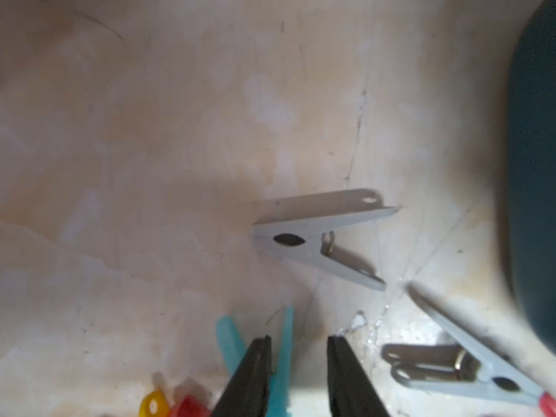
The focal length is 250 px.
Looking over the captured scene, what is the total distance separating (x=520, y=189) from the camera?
8.8 cm

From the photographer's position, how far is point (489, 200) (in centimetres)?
10.0

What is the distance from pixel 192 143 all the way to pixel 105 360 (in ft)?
0.305

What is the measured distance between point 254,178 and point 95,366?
10.0 cm

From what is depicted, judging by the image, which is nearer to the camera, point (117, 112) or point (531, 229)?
point (531, 229)

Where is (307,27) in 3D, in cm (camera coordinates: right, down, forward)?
(1.2, -6.9, 10.3)

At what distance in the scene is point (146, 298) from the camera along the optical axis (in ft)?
0.364

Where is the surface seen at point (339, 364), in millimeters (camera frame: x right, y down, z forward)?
(19, 45, 77)

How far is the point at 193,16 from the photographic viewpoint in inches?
4.15

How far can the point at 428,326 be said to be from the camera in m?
0.103

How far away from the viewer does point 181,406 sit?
0.346 ft

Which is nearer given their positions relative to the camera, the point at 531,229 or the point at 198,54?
the point at 531,229

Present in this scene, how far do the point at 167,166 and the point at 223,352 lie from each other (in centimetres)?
7.6

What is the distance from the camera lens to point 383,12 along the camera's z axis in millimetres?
100

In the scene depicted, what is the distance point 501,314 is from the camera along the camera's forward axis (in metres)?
0.101

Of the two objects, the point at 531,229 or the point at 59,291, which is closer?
the point at 531,229

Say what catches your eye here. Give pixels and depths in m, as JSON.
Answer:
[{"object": "teal clothespin", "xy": [279, 375], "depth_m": 0.104}, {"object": "grey clothespin", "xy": [318, 239], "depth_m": 0.095}]

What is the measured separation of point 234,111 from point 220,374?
10.3 centimetres
